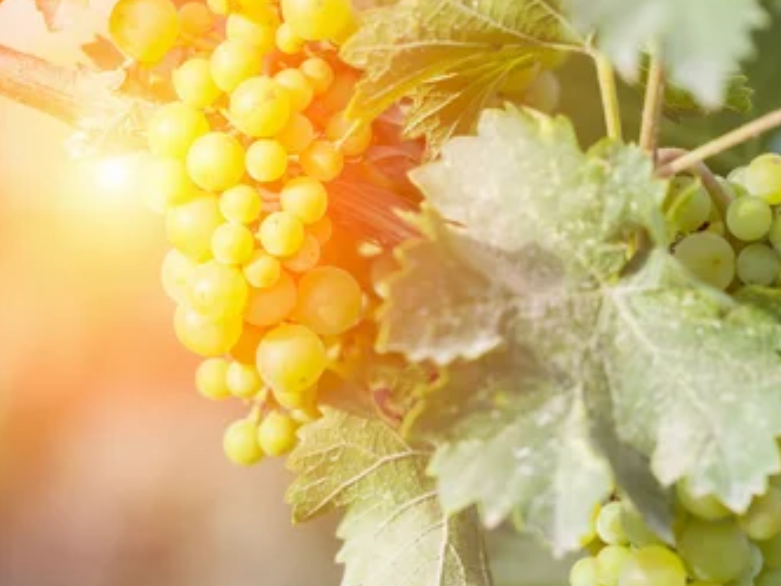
> i need the depth for the grape stem at [742, 135]
[centimetres] A rough figure will do.
roughly 57 cm
> What distance separates the grape leaf at [577, 340] from the camera? [centimetres] A rough figure will do.
roughly 57 cm
> Find the distance between the pale green leaf at [403, 547] and the grape stem at [742, 135]. [centimetres] A rough figure will do.
roughly 14 cm
